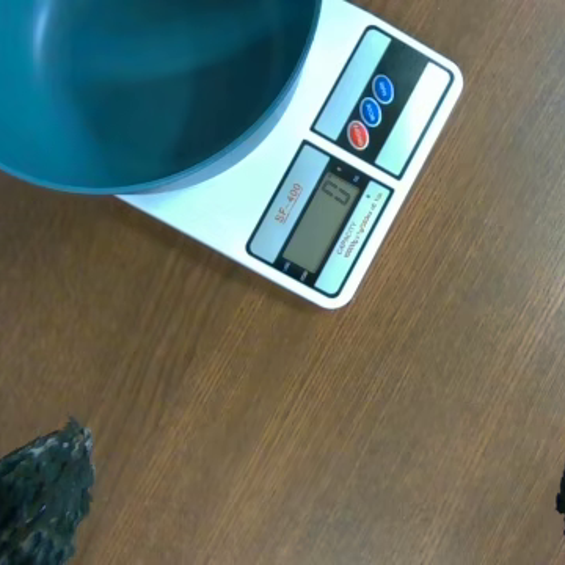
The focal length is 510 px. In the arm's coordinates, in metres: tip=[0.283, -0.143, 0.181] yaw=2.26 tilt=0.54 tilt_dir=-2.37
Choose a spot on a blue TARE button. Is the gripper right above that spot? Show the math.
Blue TARE button: at (382, 83)
Where the gripper would land: (350, 371)
Error right in the image ~ 0.015 m
Error up in the image ~ 0.157 m
Image right, in the arm's axes = (cos(yaw), sin(yaw)) = (cos(2.26), sin(2.26)) = (-0.636, 0.772)
Image up, in the arm's axes = (-sin(yaw), cos(yaw)) = (-0.772, -0.636)
Move = error right * image right + error up * image up = 0.015 * (-0.636, 0.772) + 0.157 * (-0.772, -0.636) = (-0.131, -0.088) m
New position = tip + move = (0.283, -0.143) + (-0.131, -0.088) = (0.152, -0.231) m
Distance to move = sqrt((-0.131)**2 + (-0.088)**2) = 0.158 m
Lined up (within 0.02 m)? 0.158 >= 0.02, so no
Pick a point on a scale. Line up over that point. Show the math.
Scale: at (291, 204)
Where the gripper would land: (350, 371)
Error right in the image ~ -0.033 m
Error up in the image ~ 0.089 m
Image right, in the arm's axes = (cos(yaw), sin(yaw)) = (cos(2.26), sin(2.26)) = (-0.636, 0.772)
Image up, in the arm's axes = (-sin(yaw), cos(yaw)) = (-0.772, -0.636)
Move = error right * image right + error up * image up = -0.033 * (-0.636, 0.772) + 0.089 * (-0.772, -0.636) = (-0.048, -0.082) m
New position = tip + move = (0.283, -0.143) + (-0.048, -0.082) = (0.235, -0.225) m
Distance to move = sqrt((-0.048)**2 + (-0.082)**2) = 0.095 m
Already lined up (within 0.02 m)? 0.095 >= 0.02, so no
